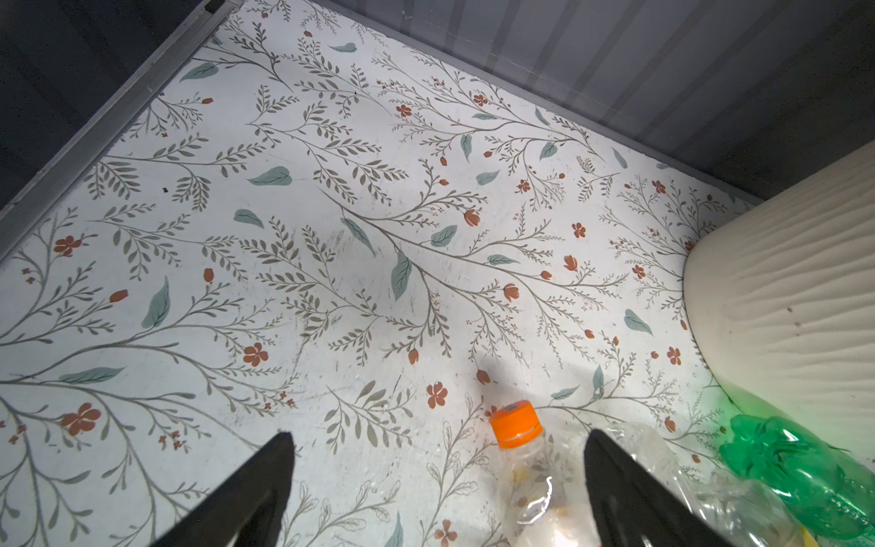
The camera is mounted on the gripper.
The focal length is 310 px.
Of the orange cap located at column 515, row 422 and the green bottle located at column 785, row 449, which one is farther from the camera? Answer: green bottle
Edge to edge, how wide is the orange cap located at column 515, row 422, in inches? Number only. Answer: 1.1
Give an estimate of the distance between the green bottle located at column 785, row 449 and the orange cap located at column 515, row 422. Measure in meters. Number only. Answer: 0.216
